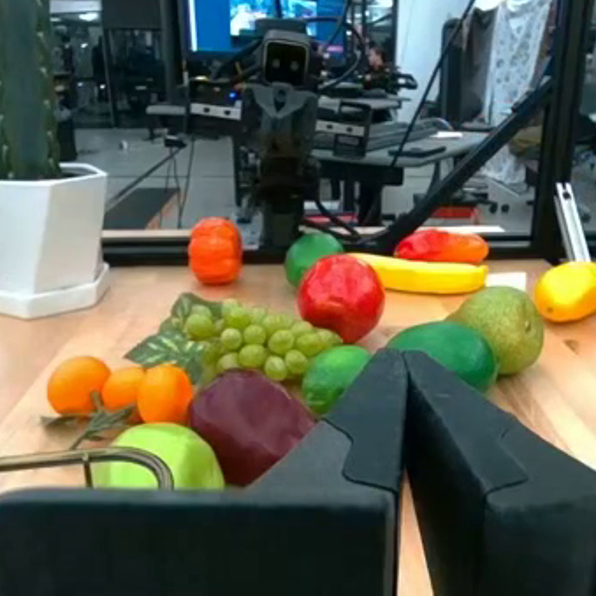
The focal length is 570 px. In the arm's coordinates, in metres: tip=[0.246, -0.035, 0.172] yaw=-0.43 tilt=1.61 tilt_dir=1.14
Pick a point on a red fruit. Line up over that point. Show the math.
Red fruit: at (340, 298)
Spot straight below the gripper: below the picture
Error right in the picture ≈ -0.019 m
Error up in the picture ≈ 0.374 m
Picture right, in the arm's axes = (cos(yaw), sin(yaw)) = (cos(-0.43), sin(-0.43)) = (0.909, -0.417)
Picture up, in the arm's axes = (-sin(yaw), cos(yaw)) = (0.417, 0.909)
Move = error right * picture right + error up * picture up = -0.019 * (0.909, -0.417) + 0.374 * (0.417, 0.909) = (0.139, 0.348) m
Target = tip + move = (0.246, -0.035) + (0.139, 0.348) = (0.385, 0.313) m
Distance to move = sqrt(0.139^2 + 0.348^2) = 0.375 m
Already lined up (within 0.02 m)? 0.375 >= 0.02, so no
